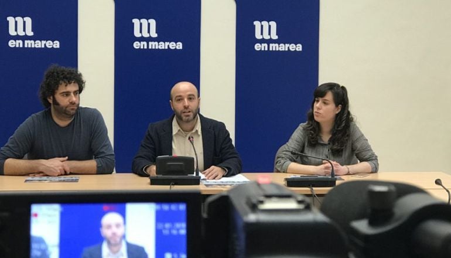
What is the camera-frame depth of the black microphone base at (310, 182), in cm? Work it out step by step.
Edges: (285, 181), (336, 181)
Real size parallel to the image plane ≈ 30.6 cm
Size in the image = 336 - 285 = 51 px
Focal length ≈ 580 px
Distance = focal length · real size / size in the image = 580 · 30.6 / 51 = 348.0 cm
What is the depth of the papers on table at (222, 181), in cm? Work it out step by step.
Edges: (203, 184), (247, 178)
Real size parallel to the image plane ≈ 27.4 cm
Size in the image = √((247 - 203)² + (184 - 178)²) = 44 px
Distance = focal length · real size / size in the image = 580 · 27.4 / 44 = 361.2 cm
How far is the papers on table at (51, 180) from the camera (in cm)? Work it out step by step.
Edges: (25, 179), (79, 179)
Real size parallel to the image plane ≈ 33.1 cm
Size in the image = 79 - 25 = 54 px
Distance = focal length · real size / size in the image = 580 · 33.1 / 54 = 355.5 cm
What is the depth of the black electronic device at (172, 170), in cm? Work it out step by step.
Edges: (149, 177), (200, 177)
Real size parallel to the image plane ≈ 30.8 cm
Size in the image = 200 - 149 = 51 px
Distance = focal length · real size / size in the image = 580 · 30.8 / 51 = 350.3 cm
